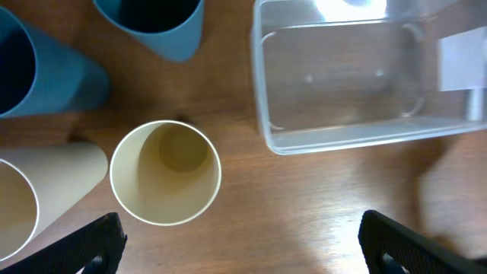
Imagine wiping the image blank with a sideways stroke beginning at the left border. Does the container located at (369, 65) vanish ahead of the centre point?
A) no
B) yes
A
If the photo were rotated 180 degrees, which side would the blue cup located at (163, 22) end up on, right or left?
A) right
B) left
A
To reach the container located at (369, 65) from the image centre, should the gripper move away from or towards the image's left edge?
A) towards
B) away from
B
